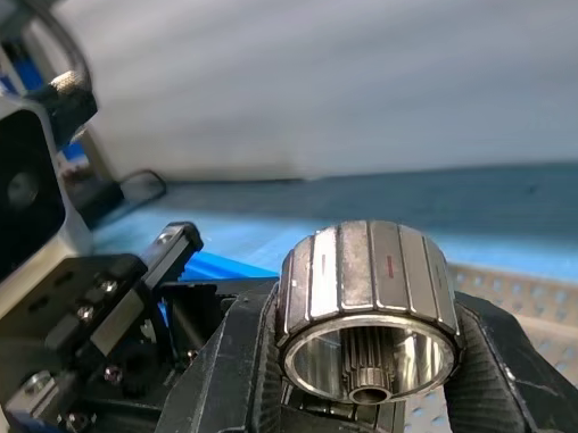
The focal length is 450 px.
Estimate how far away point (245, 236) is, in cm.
59.9
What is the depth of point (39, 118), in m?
0.109
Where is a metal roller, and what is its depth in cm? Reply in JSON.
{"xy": [353, 360], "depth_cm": 9.2}
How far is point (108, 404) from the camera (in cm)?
11.4
